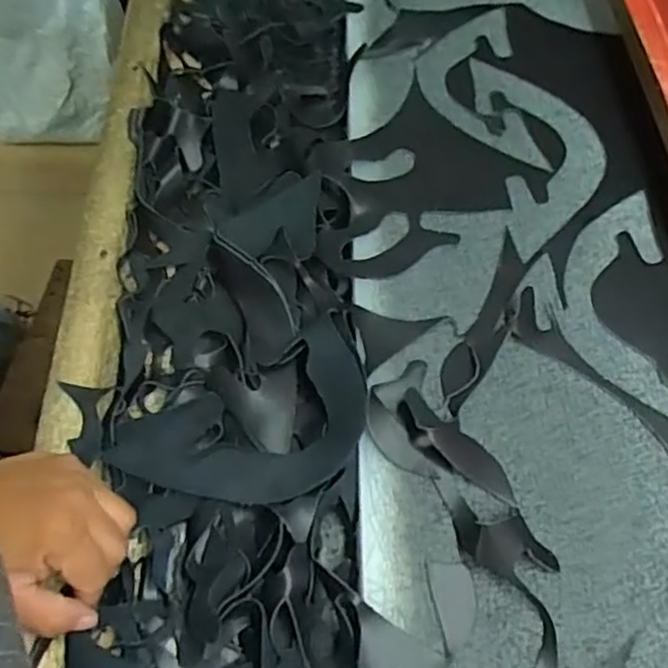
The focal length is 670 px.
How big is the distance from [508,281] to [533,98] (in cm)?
23.8

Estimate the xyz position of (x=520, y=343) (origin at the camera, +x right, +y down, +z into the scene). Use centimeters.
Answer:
(15.4, 0.8, 55.0)

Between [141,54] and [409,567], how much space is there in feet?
1.658

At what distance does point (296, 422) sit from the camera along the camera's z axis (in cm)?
54.0

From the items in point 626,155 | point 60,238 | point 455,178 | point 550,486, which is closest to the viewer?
point 550,486

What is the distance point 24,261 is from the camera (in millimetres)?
1637

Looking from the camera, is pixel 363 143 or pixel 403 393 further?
pixel 363 143

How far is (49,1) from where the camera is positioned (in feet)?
4.464

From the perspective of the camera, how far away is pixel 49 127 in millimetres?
1681

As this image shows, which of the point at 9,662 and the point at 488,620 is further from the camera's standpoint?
the point at 488,620

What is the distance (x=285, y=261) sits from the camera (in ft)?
1.903

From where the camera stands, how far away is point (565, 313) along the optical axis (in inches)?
22.39

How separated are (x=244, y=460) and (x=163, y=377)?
0.309 ft

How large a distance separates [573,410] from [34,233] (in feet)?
5.106

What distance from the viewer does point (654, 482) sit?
19.65 inches

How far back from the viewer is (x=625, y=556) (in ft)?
1.550

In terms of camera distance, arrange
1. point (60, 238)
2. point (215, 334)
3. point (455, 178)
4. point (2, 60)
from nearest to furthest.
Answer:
point (215, 334)
point (455, 178)
point (2, 60)
point (60, 238)

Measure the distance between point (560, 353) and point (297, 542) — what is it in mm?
261

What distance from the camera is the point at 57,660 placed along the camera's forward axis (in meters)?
0.413

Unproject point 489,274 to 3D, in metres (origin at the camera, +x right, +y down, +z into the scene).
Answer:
(0.136, -0.052, 0.586)

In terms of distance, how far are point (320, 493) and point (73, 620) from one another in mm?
178

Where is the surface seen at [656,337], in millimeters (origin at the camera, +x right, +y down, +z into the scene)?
(269, 3, 556)

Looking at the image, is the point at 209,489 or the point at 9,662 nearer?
the point at 9,662
